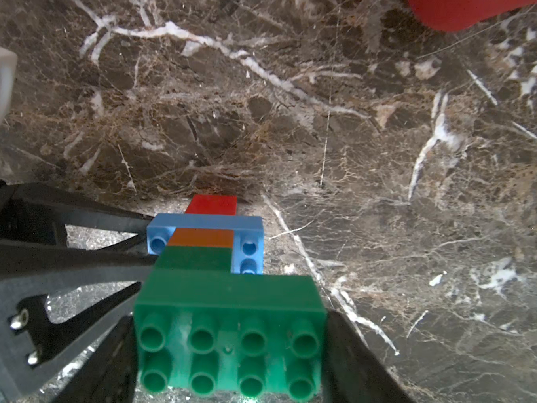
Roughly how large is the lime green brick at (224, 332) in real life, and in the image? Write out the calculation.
Physical span ≈ 6.0 cm
Edges: (135, 327), (323, 338)
Span in the image = √((323 - 135)² + (338 - 327)²) = 188 px
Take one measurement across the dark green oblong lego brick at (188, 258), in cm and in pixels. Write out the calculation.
Physical span ≈ 3.2 cm
Edges: (159, 257), (231, 260)
Span in the image = √((231 - 159)² + (260 - 257)²) = 72 px
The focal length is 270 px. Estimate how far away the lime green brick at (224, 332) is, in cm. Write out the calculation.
Distance = focal length × physical span / span in the image = 270 × 6.0 / 188 = 8.6 cm
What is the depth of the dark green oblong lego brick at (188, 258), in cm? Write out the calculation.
Distance = focal length × physical span / span in the image = 270 × 3.2 / 72 = 12.0 cm
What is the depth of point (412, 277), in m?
0.208
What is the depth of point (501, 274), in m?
0.205
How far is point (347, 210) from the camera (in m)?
0.199
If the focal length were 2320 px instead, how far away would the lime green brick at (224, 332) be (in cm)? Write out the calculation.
Distance = focal length × physical span / span in the image = 2320 × 6.0 / 188 = 74.0 cm
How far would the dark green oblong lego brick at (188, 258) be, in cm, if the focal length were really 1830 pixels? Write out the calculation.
Distance = focal length × physical span / span in the image = 1830 × 3.2 / 72 = 81.3 cm
